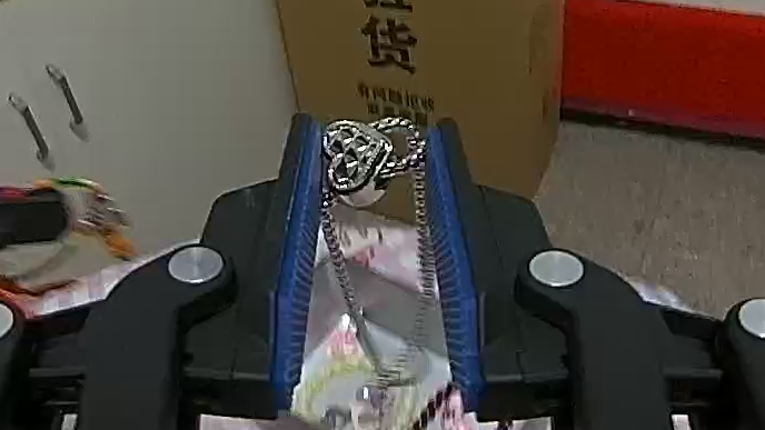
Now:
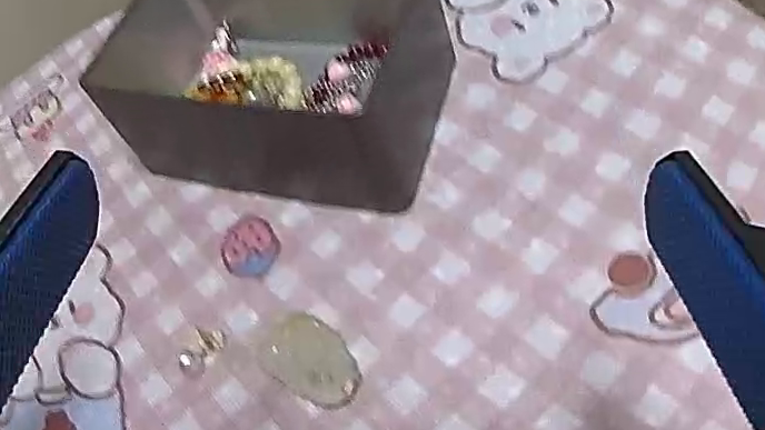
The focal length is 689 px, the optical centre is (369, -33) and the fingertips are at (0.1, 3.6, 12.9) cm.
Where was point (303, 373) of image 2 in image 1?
out of view
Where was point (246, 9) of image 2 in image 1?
[379, 297]
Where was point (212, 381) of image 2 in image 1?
out of view
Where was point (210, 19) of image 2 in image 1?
[343, 290]
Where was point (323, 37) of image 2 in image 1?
[444, 352]
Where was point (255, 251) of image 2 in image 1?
out of view
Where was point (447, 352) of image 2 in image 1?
out of view
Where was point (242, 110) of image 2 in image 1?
out of view
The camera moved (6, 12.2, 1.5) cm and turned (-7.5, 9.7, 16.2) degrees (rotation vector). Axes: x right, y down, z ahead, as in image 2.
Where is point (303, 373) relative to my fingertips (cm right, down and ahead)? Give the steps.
In image 1: out of view, so can't triangulate
Estimated depth ≈ 21.9 cm
Right of the camera ≈ -2.4 cm
Down from the camera ≈ 14.8 cm
Offset = (right, down, depth) − fingertips = (-2.4, 14.8, 21.9) − (0.1, 3.6, 12.9) = (-2.5, 11.2, 9.0) cm
Between the fingers? no
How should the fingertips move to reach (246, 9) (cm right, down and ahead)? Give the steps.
In image 1: (379, 297)
Lens distortion: too large to triangulate
Estimated depth ≈ 35.5 cm
Right of the camera = (x − centre x) × depth ÷ focal length = (246 − 369) × 35.5 ÷ 689 = -6.3 cm
Down from the camera = (y − centre y) × depth ÷ focal length = (9 − (-33)) × 35.5 ÷ 689 = 2.2 cm
Offset = (right, down, depth) − fingertips = (-6.3, 2.2, 35.5) − (0.1, 3.6, 12.9) = (-6.4, -1.4, 22.6) cm
Between the fingers? no
